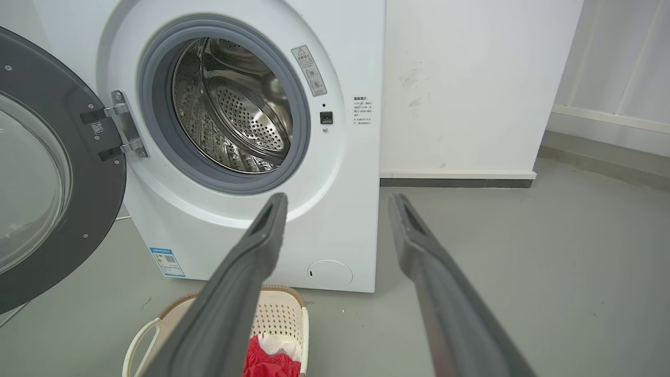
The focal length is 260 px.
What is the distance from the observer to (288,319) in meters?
0.58

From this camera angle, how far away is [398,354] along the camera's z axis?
0.57 m

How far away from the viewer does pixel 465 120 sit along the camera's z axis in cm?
100.0

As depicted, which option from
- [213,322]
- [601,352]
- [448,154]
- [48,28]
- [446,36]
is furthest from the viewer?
[448,154]

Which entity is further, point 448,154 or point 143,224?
point 448,154

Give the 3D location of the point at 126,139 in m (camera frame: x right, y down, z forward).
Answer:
(-0.422, -0.100, 0.523)

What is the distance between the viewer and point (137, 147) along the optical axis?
0.55 metres

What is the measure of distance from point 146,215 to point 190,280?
25.9cm

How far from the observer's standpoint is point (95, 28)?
16.87 inches

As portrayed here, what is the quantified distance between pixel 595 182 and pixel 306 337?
143.7 centimetres

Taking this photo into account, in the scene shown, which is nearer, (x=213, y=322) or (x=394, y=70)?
(x=213, y=322)

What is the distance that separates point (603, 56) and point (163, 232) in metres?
1.93

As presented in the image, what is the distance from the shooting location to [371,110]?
1.421 ft

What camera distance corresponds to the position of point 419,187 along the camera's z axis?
116.9 cm

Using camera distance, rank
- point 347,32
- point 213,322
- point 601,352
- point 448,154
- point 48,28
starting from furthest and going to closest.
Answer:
point 448,154
point 601,352
point 48,28
point 347,32
point 213,322

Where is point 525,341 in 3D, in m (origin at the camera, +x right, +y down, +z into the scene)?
(0.447, 0.354, 0.574)

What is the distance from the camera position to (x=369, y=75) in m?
0.41

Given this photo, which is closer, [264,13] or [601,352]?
[264,13]

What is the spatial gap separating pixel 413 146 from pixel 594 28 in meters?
1.06

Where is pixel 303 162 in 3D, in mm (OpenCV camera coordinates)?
(-58, -51, 524)

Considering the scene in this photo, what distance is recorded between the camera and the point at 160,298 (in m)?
0.73

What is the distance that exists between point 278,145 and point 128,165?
456mm

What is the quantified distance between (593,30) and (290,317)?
1765 millimetres
